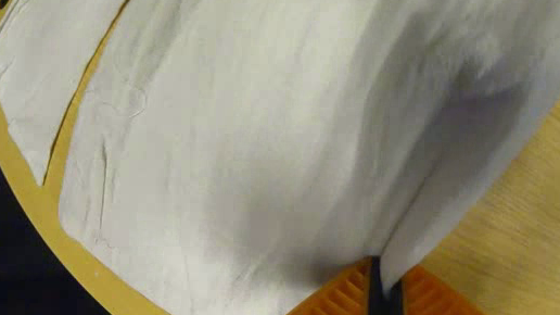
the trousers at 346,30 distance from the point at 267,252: 11.8 centimeters
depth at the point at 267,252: 16.2 centimeters
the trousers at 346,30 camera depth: 12.5 centimeters
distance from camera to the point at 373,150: 13.1 centimeters
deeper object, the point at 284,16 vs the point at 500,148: the point at 284,16
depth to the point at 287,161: 14.6 centimeters
